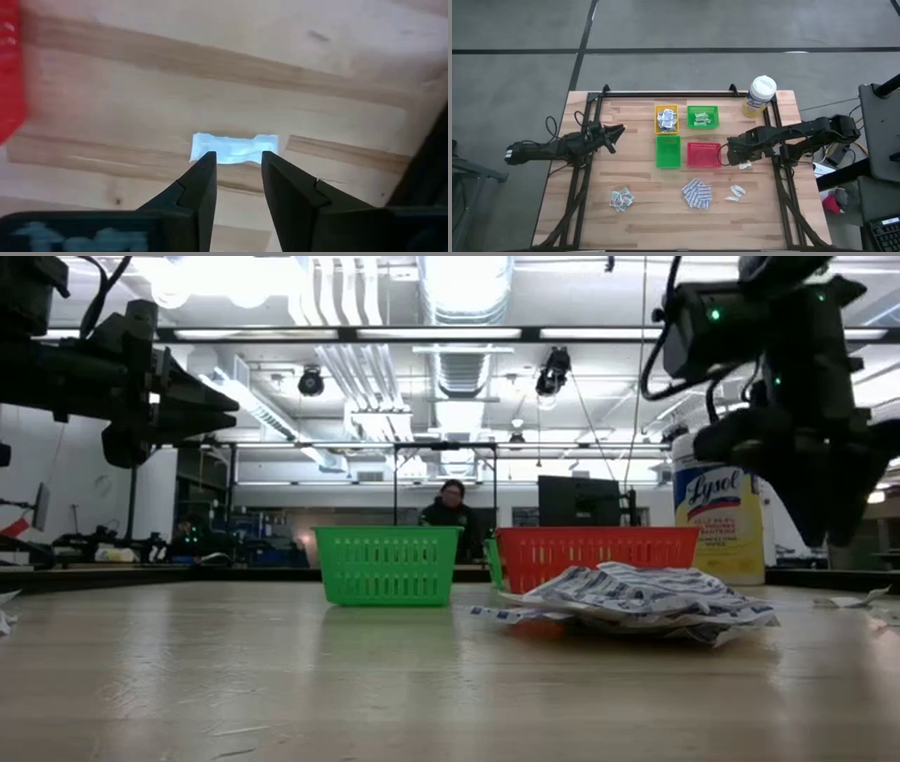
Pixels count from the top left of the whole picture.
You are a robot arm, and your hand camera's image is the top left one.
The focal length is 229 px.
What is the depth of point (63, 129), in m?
0.148
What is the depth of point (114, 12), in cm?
12.3
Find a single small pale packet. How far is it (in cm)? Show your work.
Position in the image: (234, 146)
Endpoints: (192, 147), (277, 150)
Apparent size = sqrt((277 - 192)**2 + (150 - 147)**2) = 85 px
Physical size ~ 5.9 cm
Distance = focal length * physical size / apparent size = 229 * 5.9 / 85 = 15.9 cm
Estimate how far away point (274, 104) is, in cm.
14.6
